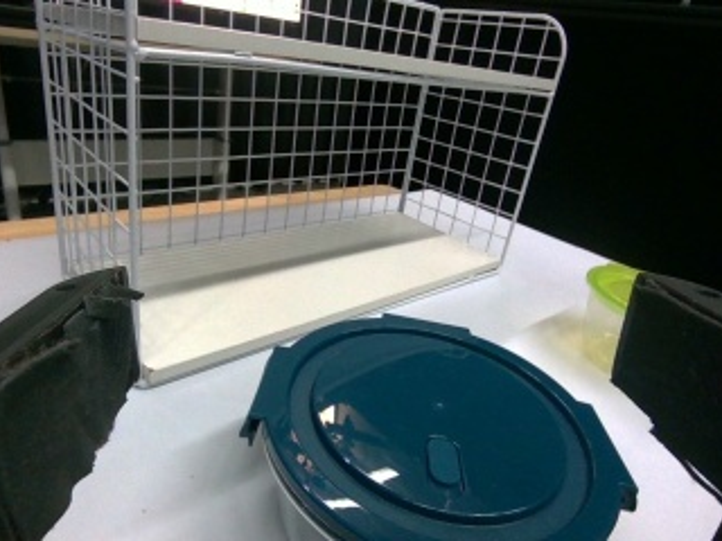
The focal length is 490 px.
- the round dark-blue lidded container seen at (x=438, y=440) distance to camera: 19.6 centimetres
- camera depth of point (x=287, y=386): 21.0 centimetres
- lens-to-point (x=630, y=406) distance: 36.2 centimetres
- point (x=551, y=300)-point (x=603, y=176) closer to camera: point (x=551, y=300)
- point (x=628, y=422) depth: 34.3 centimetres
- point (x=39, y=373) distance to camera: 6.0 centimetres
